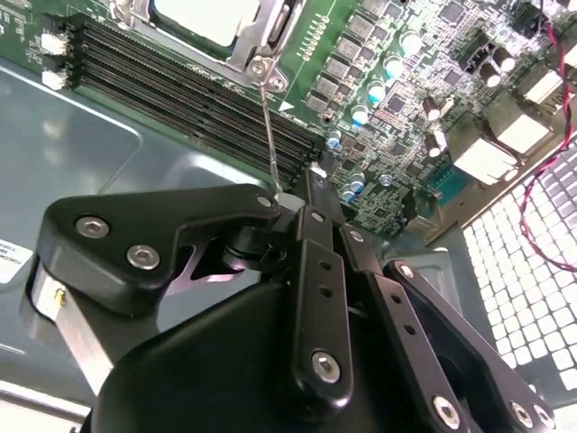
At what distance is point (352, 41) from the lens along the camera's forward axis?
162mm

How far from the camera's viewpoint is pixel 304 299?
78mm

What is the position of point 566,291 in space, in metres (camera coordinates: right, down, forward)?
(0.097, 0.027, 0.123)

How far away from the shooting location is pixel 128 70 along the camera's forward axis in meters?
0.193

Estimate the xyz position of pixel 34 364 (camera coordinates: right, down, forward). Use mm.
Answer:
(-86, 51, 120)

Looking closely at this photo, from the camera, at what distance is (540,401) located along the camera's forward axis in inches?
3.46

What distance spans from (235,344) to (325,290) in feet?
0.086

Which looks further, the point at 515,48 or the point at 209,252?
the point at 515,48

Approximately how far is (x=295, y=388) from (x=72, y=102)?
0.703ft

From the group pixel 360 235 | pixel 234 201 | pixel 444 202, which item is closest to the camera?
pixel 234 201

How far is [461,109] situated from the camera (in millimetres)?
182

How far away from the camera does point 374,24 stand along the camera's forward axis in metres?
0.158

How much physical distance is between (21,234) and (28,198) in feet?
0.066

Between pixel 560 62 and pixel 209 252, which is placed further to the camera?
pixel 560 62

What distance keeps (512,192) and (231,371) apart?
159 mm

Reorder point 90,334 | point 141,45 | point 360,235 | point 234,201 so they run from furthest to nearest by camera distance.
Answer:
1. point 141,45
2. point 360,235
3. point 234,201
4. point 90,334

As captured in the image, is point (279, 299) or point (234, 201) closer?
point (279, 299)

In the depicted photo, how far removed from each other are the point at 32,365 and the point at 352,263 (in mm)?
113

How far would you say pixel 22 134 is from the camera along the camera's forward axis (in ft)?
0.582

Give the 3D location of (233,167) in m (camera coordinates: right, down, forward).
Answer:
(-0.035, -0.029, 0.228)

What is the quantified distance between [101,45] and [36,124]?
54 mm

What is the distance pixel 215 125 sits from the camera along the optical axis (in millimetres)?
209

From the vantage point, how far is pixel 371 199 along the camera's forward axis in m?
0.230
